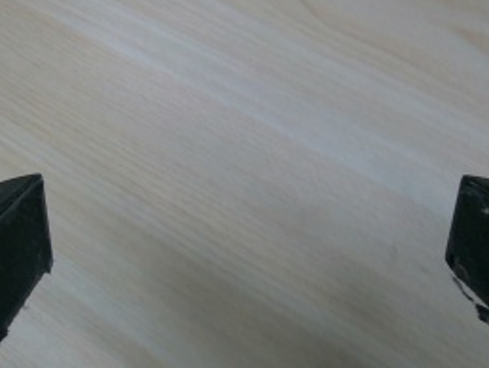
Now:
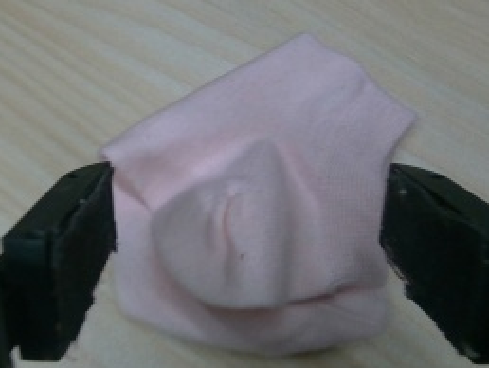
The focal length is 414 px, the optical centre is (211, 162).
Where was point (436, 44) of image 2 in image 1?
out of view
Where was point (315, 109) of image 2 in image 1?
out of view
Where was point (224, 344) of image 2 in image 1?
out of view
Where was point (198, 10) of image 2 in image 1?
out of view
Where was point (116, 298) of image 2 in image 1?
out of view
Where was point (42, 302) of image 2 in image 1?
on the gripper
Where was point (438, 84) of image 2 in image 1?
out of view
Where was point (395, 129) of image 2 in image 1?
out of view
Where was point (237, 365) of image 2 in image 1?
out of view
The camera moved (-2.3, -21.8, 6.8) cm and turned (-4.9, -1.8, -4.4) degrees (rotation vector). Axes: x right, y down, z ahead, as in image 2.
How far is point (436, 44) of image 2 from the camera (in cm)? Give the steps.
Same point in image 1: out of view, so can't triangulate
Depth ≈ 14.5 cm
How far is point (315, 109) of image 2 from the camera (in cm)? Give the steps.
Same point in image 1: out of view, so can't triangulate
Depth ≈ 13.2 cm
